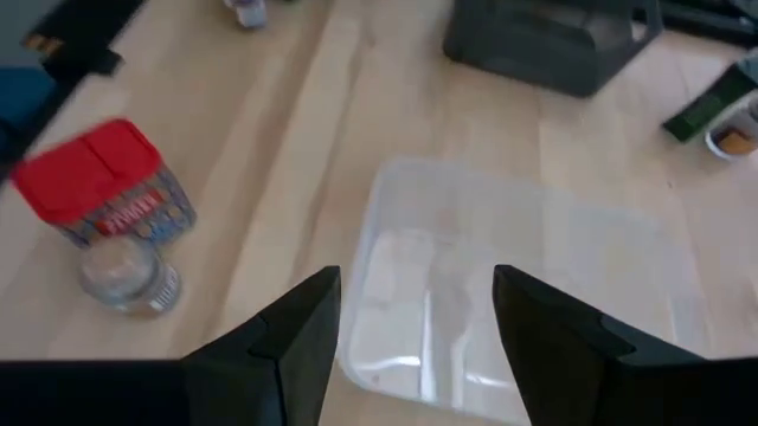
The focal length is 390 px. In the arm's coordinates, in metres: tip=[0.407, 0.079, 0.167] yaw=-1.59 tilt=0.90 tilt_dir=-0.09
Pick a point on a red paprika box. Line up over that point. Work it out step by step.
Red paprika box: pixel (98, 187)
Going straight down, the gripper lands at: (373, 373)
Gap right in the image ~ -0.157 m
Gap up in the image ~ 0.078 m
Image right, in the arm's axes = (cos(yaw), sin(yaw)) = (cos(-1.59), sin(-1.59)) = (-0.019, -1.000)
Image up, in the arm's axes = (-sin(yaw), cos(yaw)) = (1.000, -0.019)
Move = gap right * image right + gap up * image up = -0.157 * (-0.019, -1.000) + 0.078 * (1.000, -0.019) = (0.081, 0.156) m
New position = tip + move = (0.407, 0.079) + (0.081, 0.156) = (0.488, 0.235) m
Distance to move = sqrt(0.081**2 + 0.156**2) = 0.176 m
Lined up before the move (within 0.02 m)? 0.176 >= 0.02, so no
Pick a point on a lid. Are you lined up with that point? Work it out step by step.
Lid: pixel (69, 179)
Going straight down, the gripper lands at: (373, 373)
Gap right in the image ~ -0.173 m
Gap up in the image ~ 0.081 m
Image right, in the arm's axes = (cos(yaw), sin(yaw)) = (cos(-1.59), sin(-1.59)) = (-0.019, -1.000)
Image up, in the arm's axes = (-sin(yaw), cos(yaw)) = (1.000, -0.019)
Move = gap right * image right + gap up * image up = -0.173 * (-0.019, -1.000) + 0.081 * (1.000, -0.019) = (0.084, 0.171) m
New position = tip + move = (0.407, 0.079) + (0.084, 0.171) = (0.491, 0.250) m
Distance to move = sqrt(0.084**2 + 0.171**2) = 0.191 m
Lined up (within 0.02 m)? 0.191 >= 0.02, so no
